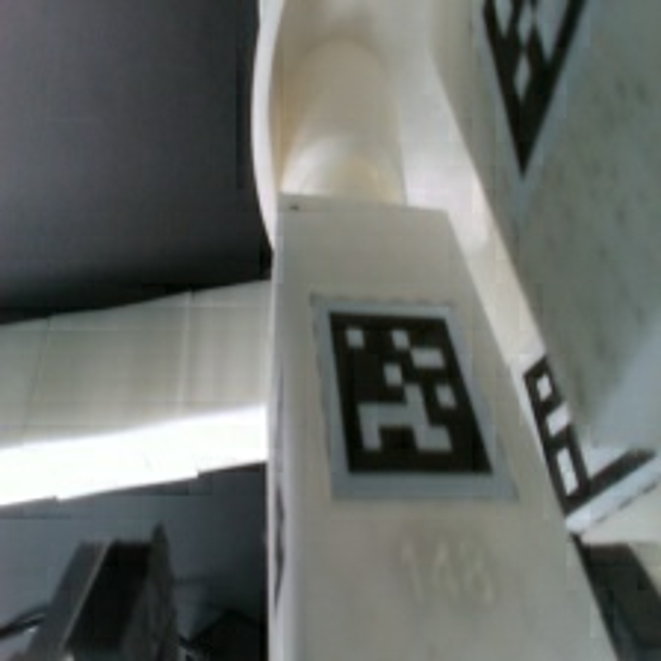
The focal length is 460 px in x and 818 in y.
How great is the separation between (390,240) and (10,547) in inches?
10.04

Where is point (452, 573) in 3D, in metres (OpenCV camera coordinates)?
(0.014, 0.016, 0.054)

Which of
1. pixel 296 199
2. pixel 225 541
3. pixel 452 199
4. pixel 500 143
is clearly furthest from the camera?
pixel 225 541

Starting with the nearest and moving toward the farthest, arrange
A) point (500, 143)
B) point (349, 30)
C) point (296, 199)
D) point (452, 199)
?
point (500, 143), point (296, 199), point (349, 30), point (452, 199)

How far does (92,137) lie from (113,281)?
3.5cm

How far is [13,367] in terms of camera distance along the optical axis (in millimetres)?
161

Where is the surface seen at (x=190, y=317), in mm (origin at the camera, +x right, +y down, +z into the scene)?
(-51, -2, 163)

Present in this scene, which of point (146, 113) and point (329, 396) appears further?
point (146, 113)

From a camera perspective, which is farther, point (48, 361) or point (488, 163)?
point (48, 361)

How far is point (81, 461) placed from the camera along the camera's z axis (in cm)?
15.5

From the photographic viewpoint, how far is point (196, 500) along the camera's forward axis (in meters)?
0.238

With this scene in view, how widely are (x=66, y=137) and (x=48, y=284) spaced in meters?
0.040

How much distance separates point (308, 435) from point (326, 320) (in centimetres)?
1.6

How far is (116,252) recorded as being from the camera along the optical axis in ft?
0.515

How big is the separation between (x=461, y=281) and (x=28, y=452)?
141mm

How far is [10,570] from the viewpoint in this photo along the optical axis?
26.1cm

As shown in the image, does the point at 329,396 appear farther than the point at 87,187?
No

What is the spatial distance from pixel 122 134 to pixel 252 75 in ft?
0.132

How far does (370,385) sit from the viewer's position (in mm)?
68

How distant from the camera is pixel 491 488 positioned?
6.2 cm

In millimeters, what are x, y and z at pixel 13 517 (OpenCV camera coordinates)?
(-162, 55, 235)

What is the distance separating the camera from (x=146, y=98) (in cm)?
13.1

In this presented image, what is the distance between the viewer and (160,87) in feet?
0.426
